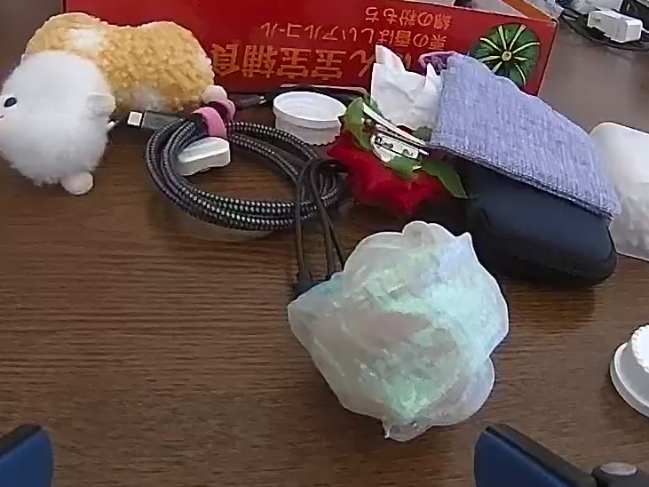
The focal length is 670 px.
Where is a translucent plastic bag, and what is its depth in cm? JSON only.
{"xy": [405, 331], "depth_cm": 17.9}
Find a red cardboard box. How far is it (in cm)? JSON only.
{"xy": [281, 11], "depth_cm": 37.5}
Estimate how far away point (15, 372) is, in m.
0.211
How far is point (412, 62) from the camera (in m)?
0.411
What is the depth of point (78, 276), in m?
0.254
